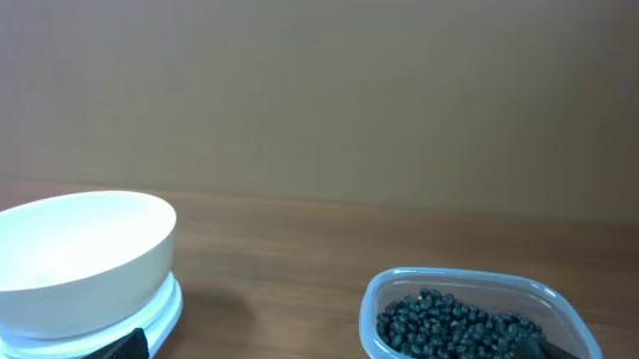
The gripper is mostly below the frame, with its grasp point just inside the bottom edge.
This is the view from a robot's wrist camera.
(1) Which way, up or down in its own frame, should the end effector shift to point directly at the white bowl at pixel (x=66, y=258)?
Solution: Down.
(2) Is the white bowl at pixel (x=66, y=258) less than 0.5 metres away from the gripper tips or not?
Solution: Yes.
